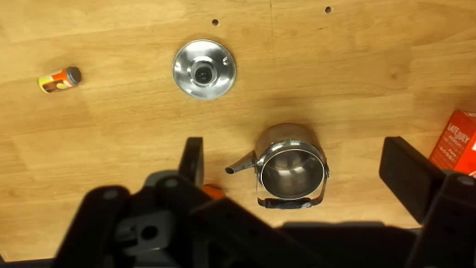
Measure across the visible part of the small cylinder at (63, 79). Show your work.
Real size ≈ 6.0 cm
Edge pixels: (41, 88), (80, 73)
Apparent size = sqrt((80 - 41)^2 + (88 - 73)^2) = 42 px
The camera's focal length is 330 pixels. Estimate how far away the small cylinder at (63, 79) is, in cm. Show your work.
Depth = focal length * real size / apparent size = 330 * 6.0 / 42 = 47.1 cm
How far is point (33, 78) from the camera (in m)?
0.523
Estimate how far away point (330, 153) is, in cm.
58.2
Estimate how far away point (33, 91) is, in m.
0.533
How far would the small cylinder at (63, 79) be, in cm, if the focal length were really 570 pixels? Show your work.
Depth = focal length * real size / apparent size = 570 * 6.0 / 42 = 81.4 cm
